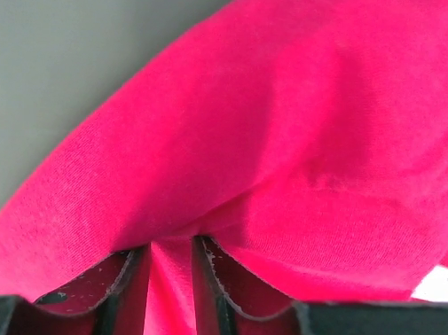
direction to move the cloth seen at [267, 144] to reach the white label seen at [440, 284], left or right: right
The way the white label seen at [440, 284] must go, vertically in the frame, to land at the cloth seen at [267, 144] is up.
